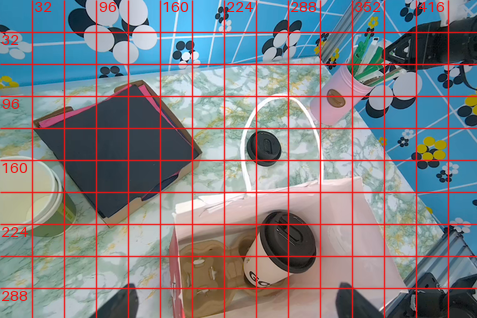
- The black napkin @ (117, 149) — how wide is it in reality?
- approximately 17.9 centimeters
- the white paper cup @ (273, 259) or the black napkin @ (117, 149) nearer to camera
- the white paper cup
